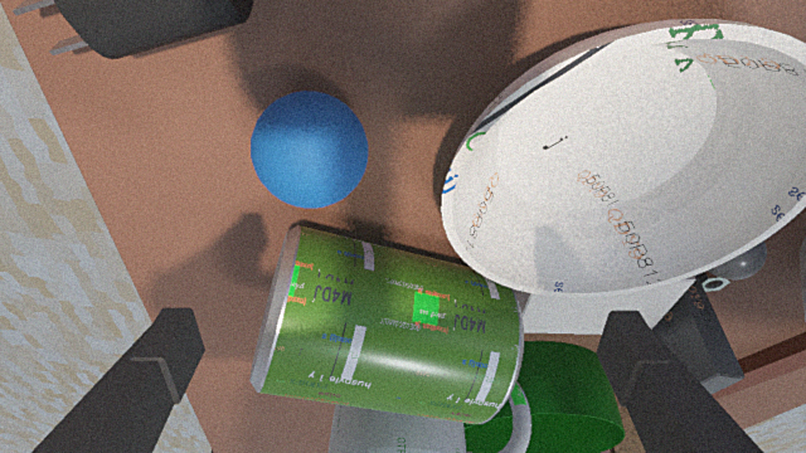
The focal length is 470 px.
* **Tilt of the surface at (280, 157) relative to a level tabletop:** 37 deg
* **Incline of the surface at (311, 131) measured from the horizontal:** 60 deg
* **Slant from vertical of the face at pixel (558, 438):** 0 deg
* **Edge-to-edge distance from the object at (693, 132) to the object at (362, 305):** 1.7 cm
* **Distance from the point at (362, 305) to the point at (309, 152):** 6.9 cm
